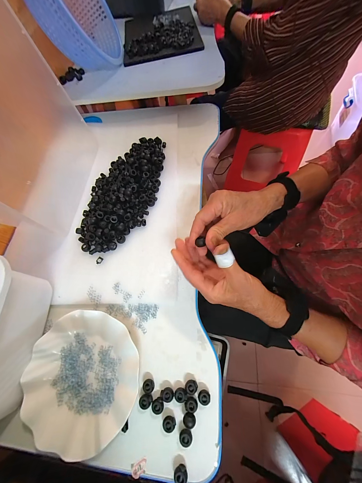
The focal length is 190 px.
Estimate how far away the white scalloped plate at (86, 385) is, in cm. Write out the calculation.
Edge pixels: (79, 310), (79, 462)
True span ≈ 24.1 cm
Span in pixels = 462 - 310 = 152 px
Depth = focal length · true span / span in pixels = 190 · 24.1 / 152 = 30.1 cm
